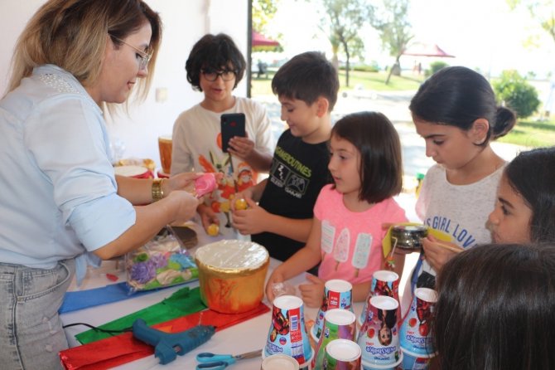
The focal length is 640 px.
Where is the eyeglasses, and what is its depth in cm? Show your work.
Pixel: (138, 55)
Edges: (110, 35), (147, 64)
Apparent size = √((147 - 110)² + (64 - 35)²) = 47 px
True size ≈ 11.5 cm
Depth = focal length · true size / apparent size = 640 · 11.5 / 47 = 156.6 cm
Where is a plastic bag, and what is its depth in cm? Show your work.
Pixel: (159, 264)
Edges: (126, 273), (190, 256)
Apparent size = √((190 - 126)² + (273 - 256)²) = 66 px
True size ≈ 18.1 cm
Depth = focal length · true size / apparent size = 640 · 18.1 / 66 = 175.5 cm
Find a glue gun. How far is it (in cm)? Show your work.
Pixel: (171, 340)
Edges: (133, 336), (211, 337)
Apparent size = √((211 - 133)² + (337 - 336)²) = 78 px
True size ≈ 17.6 cm
Depth = focal length · true size / apparent size = 640 · 17.6 / 78 = 144.4 cm
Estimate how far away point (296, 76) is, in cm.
202.1
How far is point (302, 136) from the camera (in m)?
2.03
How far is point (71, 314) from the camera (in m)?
1.58
